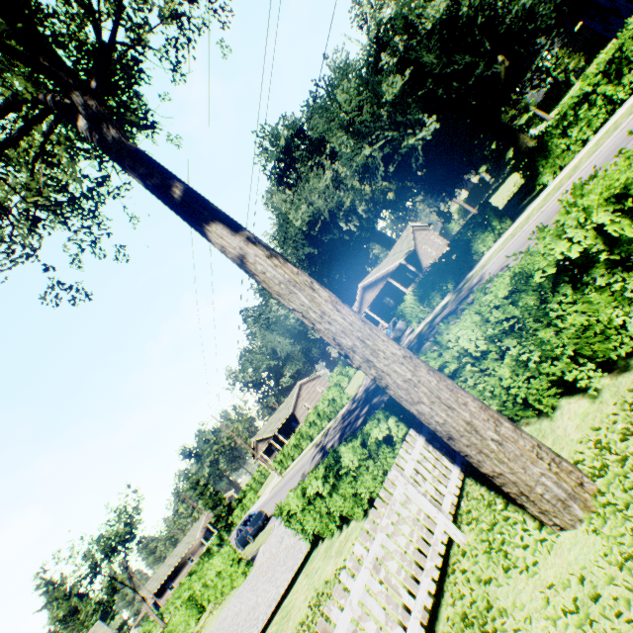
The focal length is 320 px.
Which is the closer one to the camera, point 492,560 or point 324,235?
point 492,560

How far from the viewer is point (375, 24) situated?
17984mm

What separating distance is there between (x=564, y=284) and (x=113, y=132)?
24.1ft

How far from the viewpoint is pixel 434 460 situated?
235 inches

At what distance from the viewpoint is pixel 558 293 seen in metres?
4.48

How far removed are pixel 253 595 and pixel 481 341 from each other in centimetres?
1507

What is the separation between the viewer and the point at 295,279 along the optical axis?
4496mm

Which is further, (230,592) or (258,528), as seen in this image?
(258,528)

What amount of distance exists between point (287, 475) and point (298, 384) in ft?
68.2

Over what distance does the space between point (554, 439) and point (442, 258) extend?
61.4 feet

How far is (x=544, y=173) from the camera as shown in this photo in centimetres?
1719

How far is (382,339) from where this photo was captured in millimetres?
4242

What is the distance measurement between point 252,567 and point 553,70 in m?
31.6

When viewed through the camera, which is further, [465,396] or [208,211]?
[208,211]

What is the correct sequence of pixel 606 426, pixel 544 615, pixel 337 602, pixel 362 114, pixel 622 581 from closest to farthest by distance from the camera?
pixel 622 581 → pixel 544 615 → pixel 606 426 → pixel 337 602 → pixel 362 114

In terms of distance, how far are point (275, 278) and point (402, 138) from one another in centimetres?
1556

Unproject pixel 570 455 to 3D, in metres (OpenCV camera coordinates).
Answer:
(3.55, 1.94, 4.43)

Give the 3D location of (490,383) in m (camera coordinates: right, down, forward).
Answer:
(3.00, 1.16, 5.48)

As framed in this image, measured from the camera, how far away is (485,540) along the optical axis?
4.66 meters

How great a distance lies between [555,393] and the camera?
557cm

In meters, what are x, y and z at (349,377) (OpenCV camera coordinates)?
(5.05, 9.27, 48.22)

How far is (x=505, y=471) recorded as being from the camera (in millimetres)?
3797

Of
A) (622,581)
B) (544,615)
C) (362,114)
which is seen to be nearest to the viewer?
(622,581)
